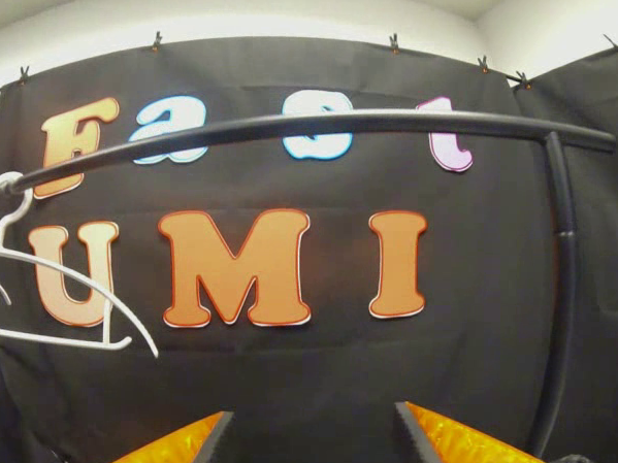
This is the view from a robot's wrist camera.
- point [174, 262] distance from viewpoint (centimetres): 77
- point [556, 364] z distance from camera (centimetres): 17
- est. distance point [556, 364] to point [467, 350] (centimetres): 81
- extra camera distance point [467, 98] compared to point [171, 343] (centimetres): 43
- depth at point [135, 285] (centimetres): 74
- point [190, 242] z-depth (centimetres): 78
- point [467, 350] depth (centimetres): 86
